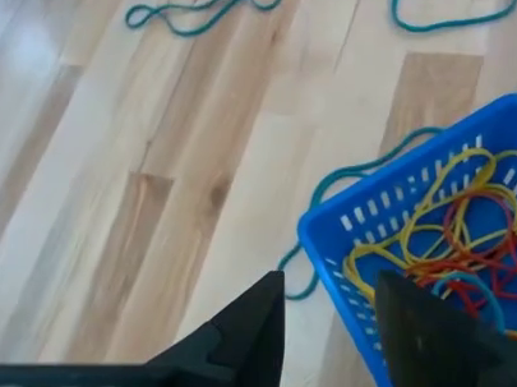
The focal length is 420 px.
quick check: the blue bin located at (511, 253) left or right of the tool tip For the blue bin located at (511, 253), it's right.
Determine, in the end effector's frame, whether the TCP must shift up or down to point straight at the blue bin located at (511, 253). It's down.
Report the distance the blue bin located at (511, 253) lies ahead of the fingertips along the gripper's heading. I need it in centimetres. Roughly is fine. Approx. 9 centimetres.
